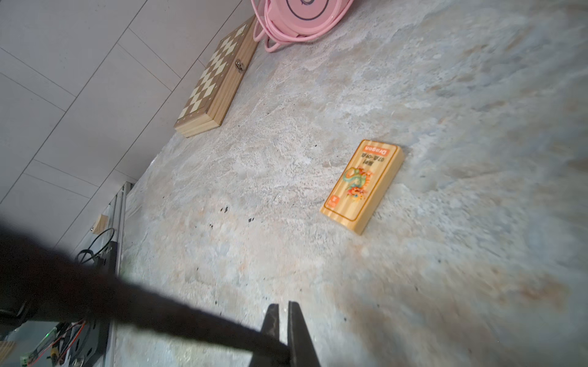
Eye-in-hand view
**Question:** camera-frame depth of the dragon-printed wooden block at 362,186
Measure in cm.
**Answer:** Approximately 13.6 centimeters.

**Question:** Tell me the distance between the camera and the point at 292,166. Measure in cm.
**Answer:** About 20.6 centimeters.

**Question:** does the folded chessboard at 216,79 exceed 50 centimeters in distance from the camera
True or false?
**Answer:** false

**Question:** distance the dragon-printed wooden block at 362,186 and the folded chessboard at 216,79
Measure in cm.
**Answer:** It comes to 35.0 centimeters.

